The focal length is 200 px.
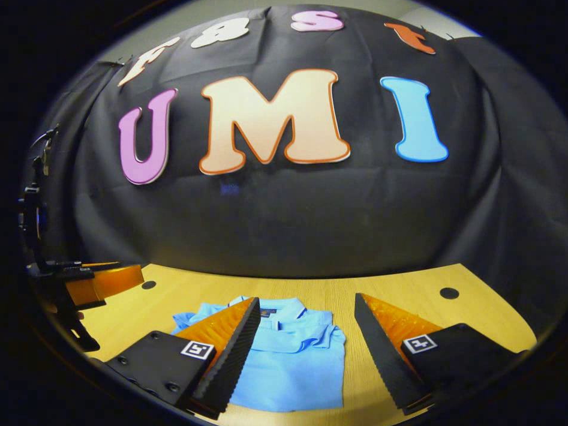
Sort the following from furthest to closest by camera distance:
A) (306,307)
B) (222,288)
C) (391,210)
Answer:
(222,288)
(391,210)
(306,307)

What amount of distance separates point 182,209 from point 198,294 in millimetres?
252

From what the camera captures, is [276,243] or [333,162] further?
[276,243]

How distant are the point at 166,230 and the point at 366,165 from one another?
54.7cm

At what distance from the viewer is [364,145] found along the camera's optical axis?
0.38 metres

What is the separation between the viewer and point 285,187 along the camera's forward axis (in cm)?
41.9

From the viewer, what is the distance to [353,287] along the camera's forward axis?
0.42 meters

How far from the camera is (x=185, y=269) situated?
0.53 m

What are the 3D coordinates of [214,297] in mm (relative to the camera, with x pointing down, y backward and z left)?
(234, -413, 179)

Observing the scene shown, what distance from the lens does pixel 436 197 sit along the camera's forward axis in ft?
1.26

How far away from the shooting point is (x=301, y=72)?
1.200 ft

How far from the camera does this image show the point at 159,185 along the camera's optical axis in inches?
16.54

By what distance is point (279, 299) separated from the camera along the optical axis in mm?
389

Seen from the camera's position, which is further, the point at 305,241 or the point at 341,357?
the point at 305,241

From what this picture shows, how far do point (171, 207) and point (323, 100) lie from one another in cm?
48.4

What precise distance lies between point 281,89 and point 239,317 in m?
0.50

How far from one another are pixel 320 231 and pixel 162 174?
1.424 ft

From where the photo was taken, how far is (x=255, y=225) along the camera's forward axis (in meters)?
0.45

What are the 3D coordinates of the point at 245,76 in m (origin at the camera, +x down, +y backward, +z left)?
(-0.397, -0.366, 0.113)

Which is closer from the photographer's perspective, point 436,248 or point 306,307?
point 306,307

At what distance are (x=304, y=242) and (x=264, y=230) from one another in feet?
0.33

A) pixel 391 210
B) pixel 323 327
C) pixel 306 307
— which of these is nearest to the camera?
pixel 323 327

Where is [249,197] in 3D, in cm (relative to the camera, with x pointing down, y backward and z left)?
(-4.0, -43.4, 7.9)
